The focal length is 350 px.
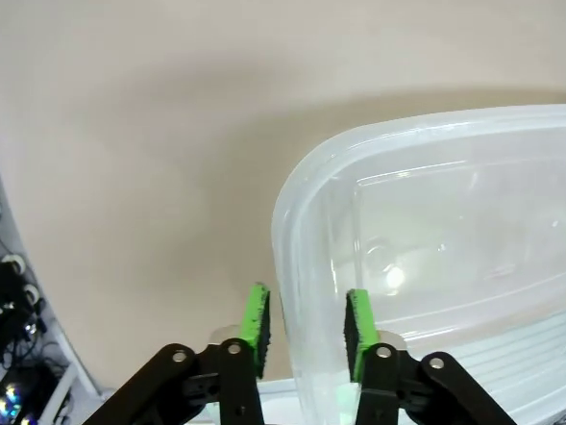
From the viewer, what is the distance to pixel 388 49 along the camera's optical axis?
0.599 feet

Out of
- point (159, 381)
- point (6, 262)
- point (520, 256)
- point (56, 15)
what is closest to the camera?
point (159, 381)

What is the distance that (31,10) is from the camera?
16.0cm

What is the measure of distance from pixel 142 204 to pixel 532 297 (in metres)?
0.33

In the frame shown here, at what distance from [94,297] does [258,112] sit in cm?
18.4

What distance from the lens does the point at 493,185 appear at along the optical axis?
8.25 inches

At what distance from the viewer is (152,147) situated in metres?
0.20

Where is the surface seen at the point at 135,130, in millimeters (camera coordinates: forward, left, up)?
(195, 90, 50)

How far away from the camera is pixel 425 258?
8.98 inches

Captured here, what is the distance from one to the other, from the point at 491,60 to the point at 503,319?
0.21 m

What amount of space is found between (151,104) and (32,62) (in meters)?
0.10

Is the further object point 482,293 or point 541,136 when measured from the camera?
point 482,293

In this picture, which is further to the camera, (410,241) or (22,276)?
(22,276)

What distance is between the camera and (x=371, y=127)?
0.20m

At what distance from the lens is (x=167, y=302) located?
9.36 inches

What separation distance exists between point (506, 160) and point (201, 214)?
8.22 inches

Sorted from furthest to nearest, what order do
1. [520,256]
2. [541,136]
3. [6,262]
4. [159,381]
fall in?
[6,262] > [520,256] > [541,136] > [159,381]

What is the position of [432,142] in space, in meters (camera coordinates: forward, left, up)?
(0.200, -0.093, 0.044)

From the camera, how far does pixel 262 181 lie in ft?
0.69

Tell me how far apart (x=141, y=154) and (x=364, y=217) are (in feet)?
0.47

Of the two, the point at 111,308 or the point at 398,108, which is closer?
the point at 398,108

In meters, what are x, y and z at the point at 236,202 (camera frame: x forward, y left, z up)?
(0.213, 0.028, 0.006)

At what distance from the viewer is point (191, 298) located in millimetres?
237
